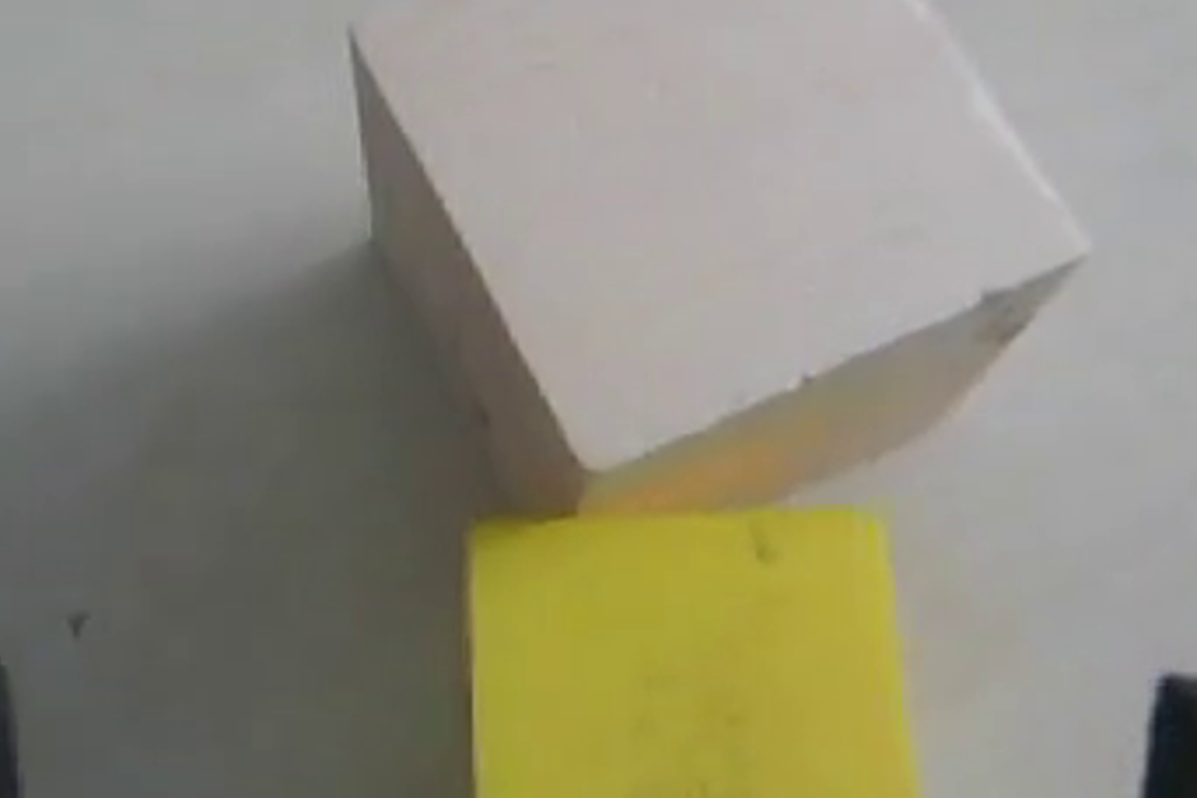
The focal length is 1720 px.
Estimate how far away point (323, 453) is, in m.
0.304
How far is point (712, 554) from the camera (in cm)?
23.9
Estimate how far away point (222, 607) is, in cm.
29.2
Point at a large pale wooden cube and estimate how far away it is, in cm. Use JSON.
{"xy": [715, 218], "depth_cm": 24.0}
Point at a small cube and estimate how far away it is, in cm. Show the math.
Pixel: (694, 754)
Opposite edges: (478, 749), (908, 729)
Apparent span = sqrt((908 - 478)^2 + (749 - 729)^2) = 430 px
Actual span: about 5.8 cm
Distance = focal length * actual span / apparent span = 1720 * 5.8 / 430 = 23.2 cm
